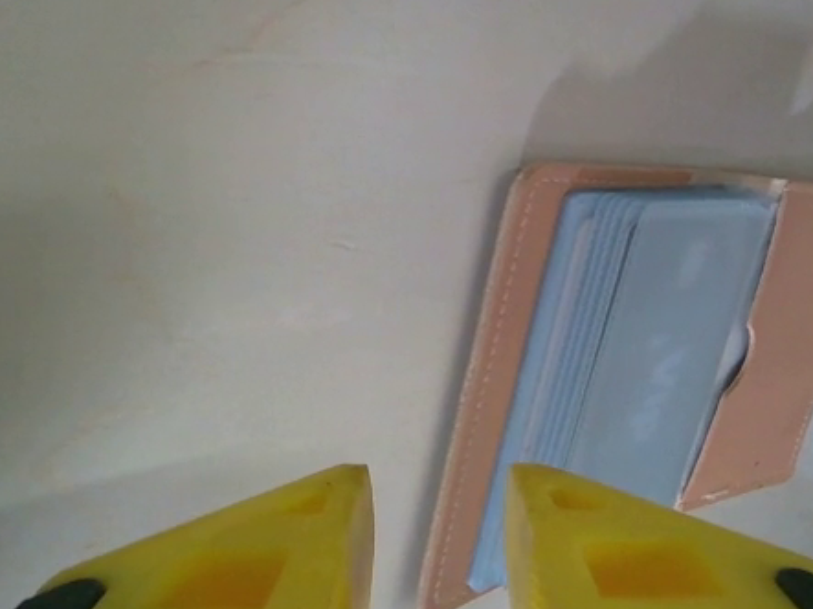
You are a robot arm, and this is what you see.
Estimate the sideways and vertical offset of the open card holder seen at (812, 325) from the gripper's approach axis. Right 11.7 centimetres / down 5.0 centimetres
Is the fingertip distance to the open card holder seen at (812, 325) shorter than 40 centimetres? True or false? True
